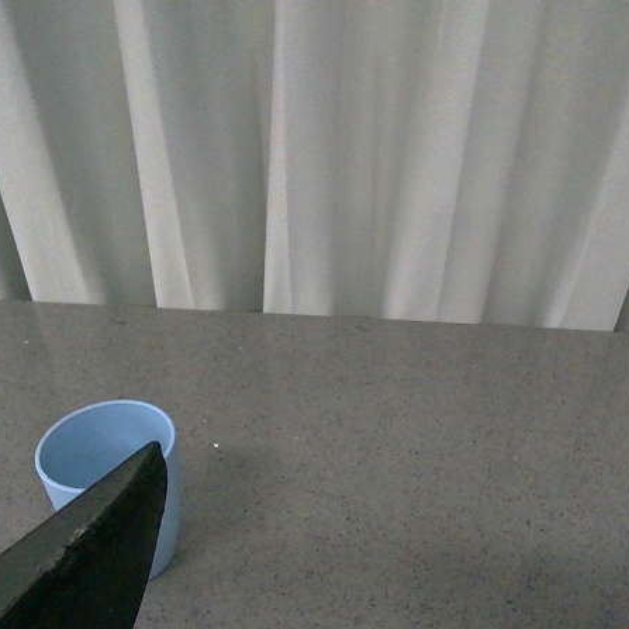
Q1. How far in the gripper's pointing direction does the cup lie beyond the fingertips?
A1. 8.2 inches

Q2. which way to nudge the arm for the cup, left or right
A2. left

